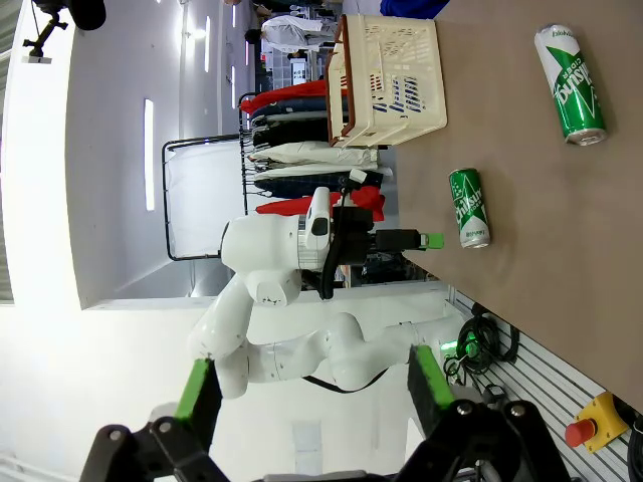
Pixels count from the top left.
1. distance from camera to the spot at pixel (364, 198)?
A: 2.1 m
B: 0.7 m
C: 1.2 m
A: 2.1 m
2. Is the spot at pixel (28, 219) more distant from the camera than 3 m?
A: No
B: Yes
A: No
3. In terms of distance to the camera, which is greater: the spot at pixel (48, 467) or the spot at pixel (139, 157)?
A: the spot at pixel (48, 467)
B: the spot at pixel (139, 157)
B: the spot at pixel (139, 157)
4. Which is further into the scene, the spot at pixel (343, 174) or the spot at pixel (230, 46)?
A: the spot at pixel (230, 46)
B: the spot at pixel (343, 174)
A: the spot at pixel (230, 46)
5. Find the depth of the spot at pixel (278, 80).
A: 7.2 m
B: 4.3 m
A: 7.2 m
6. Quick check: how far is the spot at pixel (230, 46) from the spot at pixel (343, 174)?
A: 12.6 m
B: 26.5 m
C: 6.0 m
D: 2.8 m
C: 6.0 m
